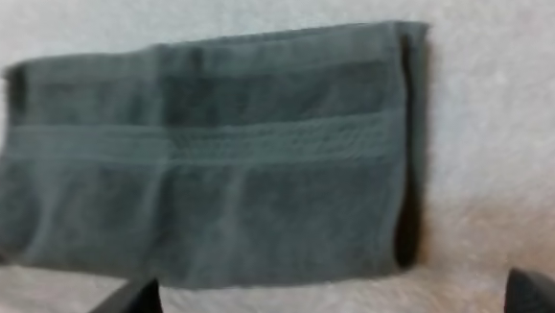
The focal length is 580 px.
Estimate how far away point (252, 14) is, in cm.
34.4
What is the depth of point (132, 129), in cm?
36.4
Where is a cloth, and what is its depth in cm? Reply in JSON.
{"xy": [252, 159], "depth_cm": 32.5}
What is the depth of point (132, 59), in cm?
37.4
